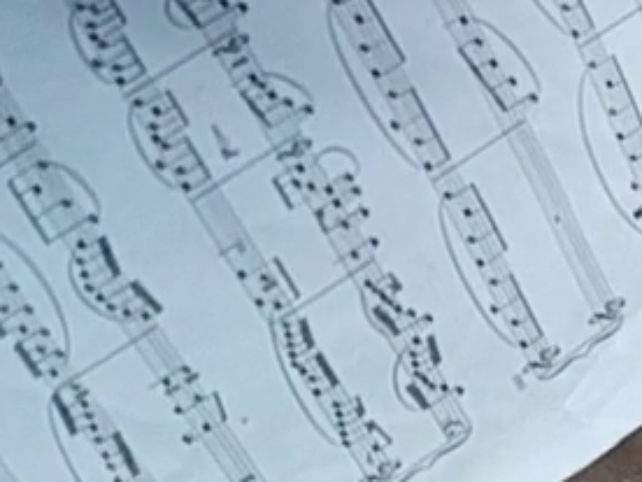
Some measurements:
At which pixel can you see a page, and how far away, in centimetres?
x=184, y=159, 15.3 centimetres
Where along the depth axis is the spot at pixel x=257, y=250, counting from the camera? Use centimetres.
15.9
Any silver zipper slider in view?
No
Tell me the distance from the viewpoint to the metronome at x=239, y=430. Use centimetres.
Not in the image
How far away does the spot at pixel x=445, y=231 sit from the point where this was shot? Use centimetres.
16.9
